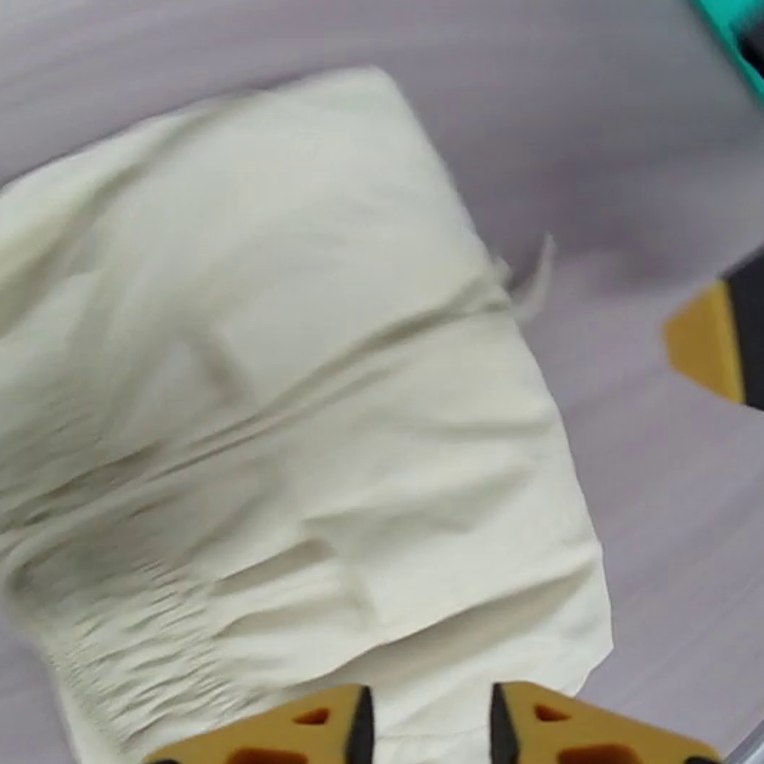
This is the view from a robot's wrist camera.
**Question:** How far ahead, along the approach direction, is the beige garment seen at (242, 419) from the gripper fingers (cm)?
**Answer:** About 10.9 centimeters

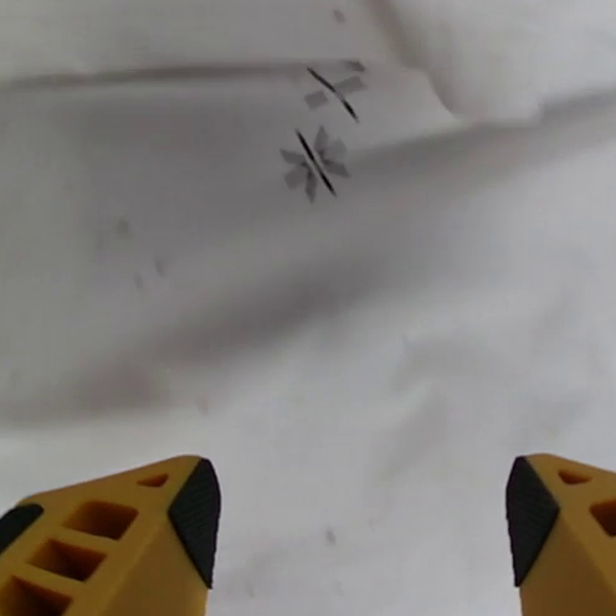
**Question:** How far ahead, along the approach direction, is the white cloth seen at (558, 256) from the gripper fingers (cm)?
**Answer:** About 8.7 centimeters

